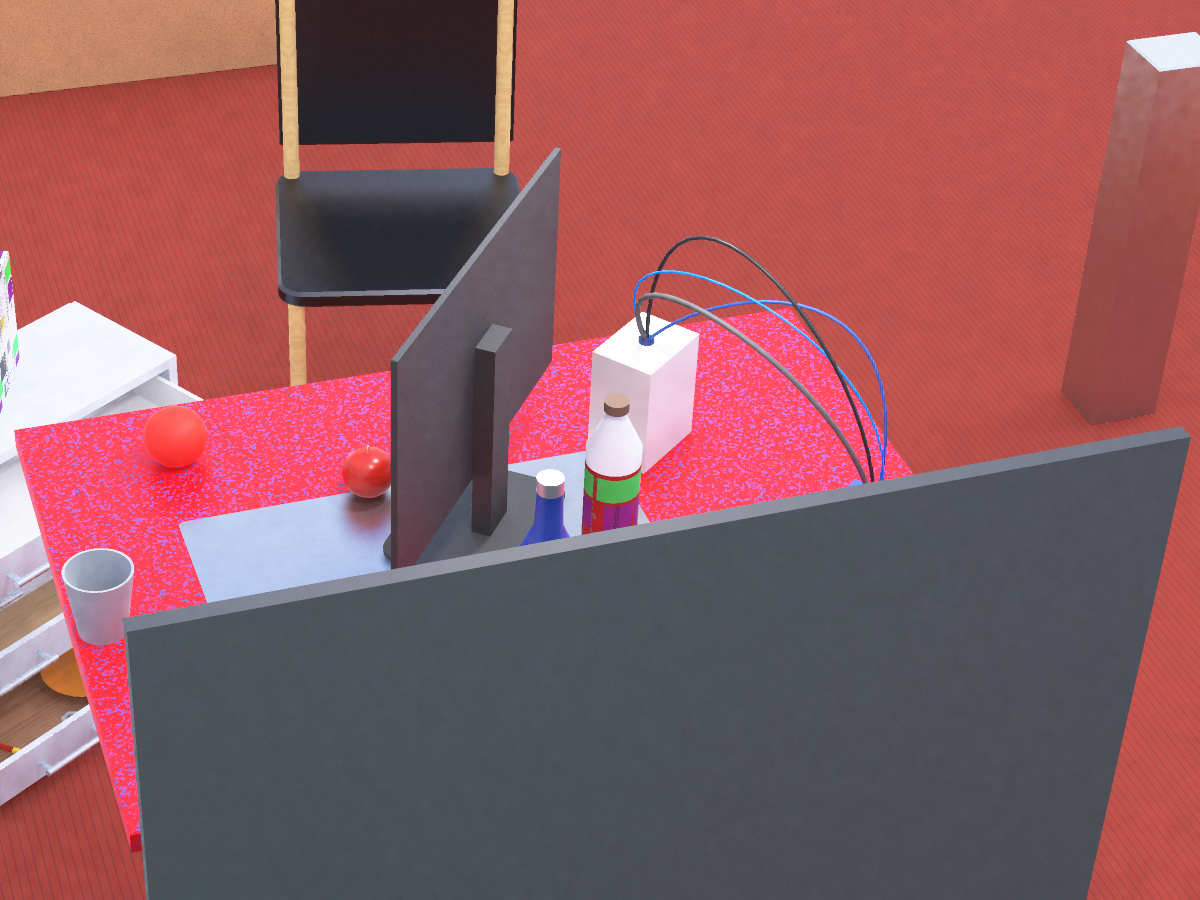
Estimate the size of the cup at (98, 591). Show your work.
True size ≈ 11.0 cm
Edges: (98, 548), (98, 644)
Size in the image = 644 - 548 = 96 px
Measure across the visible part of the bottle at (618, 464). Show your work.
True size ≈ 6.6 cm
Edges: (585, 463), (640, 466)
Size in the image = sqrt((640 - 585)^2 + (466 - 463)^2) = 55 px
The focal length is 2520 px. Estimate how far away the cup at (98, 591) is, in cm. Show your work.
Distance from the camera = focal length * true size / size in the image = 2520 * 11.0 / 96 = 288.8 cm
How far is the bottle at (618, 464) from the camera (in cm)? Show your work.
Distance from the camera = focal length * true size / size in the image = 2520 * 6.6 / 55 = 302.4 cm
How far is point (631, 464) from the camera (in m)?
2.988
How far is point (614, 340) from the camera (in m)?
3.177
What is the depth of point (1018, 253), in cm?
535.0
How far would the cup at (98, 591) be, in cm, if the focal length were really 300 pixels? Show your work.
Distance from the camera = focal length * true size / size in the image = 300 * 11.0 / 96 = 34.4 cm
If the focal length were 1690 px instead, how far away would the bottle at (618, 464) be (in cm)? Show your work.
Distance from the camera = focal length * true size / size in the image = 1690 * 6.6 / 55 = 202.8 cm
